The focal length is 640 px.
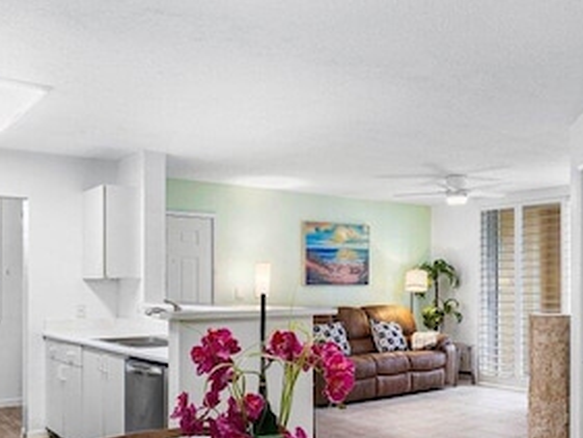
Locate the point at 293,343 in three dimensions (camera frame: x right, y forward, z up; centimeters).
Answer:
(1, 168, -34)

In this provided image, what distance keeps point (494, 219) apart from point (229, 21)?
6.19 meters

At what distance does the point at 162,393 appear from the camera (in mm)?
3761

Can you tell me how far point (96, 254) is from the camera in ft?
18.1

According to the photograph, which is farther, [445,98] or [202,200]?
[202,200]

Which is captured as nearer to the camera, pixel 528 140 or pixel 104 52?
pixel 104 52

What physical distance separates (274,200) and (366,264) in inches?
65.1

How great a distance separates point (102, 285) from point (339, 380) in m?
4.60

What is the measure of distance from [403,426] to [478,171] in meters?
2.67

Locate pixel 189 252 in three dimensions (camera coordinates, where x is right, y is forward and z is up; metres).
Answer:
(-1.06, 6.78, -0.37)

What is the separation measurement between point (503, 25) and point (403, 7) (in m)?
0.51

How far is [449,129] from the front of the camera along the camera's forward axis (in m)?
4.78

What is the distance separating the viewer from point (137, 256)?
541 centimetres

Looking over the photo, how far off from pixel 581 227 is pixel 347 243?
425cm

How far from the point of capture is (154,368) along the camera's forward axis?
12.7 ft

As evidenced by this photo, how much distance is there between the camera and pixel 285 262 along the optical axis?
761 cm

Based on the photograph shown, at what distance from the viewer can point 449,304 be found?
8.53m

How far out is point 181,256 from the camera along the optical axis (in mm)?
6714

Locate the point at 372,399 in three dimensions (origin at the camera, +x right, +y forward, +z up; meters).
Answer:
(0.90, 6.87, -2.02)

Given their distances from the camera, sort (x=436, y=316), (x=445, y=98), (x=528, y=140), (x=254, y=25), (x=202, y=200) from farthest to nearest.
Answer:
(x=436, y=316), (x=202, y=200), (x=528, y=140), (x=445, y=98), (x=254, y=25)

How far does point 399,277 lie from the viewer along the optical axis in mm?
8790

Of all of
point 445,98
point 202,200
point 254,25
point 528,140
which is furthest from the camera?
point 202,200

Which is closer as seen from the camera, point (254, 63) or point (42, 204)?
point (254, 63)
